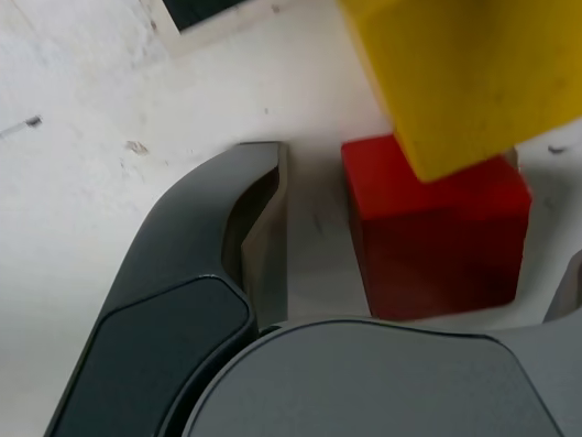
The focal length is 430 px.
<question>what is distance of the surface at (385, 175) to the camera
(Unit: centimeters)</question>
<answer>about 11.4 centimeters</answer>
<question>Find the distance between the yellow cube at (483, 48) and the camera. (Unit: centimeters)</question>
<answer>about 8.3 centimeters</answer>
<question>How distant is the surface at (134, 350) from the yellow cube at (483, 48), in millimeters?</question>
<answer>about 82 millimeters</answer>
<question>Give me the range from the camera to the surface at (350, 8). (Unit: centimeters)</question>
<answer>about 8.4 centimeters</answer>
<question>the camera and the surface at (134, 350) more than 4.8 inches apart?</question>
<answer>no</answer>
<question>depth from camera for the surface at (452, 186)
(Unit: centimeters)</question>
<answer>about 10.7 centimeters</answer>
